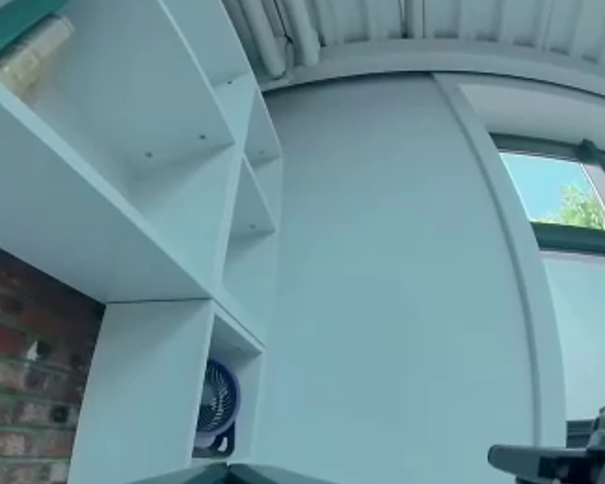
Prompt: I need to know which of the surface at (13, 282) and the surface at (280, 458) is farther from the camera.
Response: surface at (280, 458)

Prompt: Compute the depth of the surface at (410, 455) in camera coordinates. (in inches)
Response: 23.4

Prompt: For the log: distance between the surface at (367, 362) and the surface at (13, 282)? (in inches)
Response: 33.7

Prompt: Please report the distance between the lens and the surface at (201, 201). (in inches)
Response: 19.3

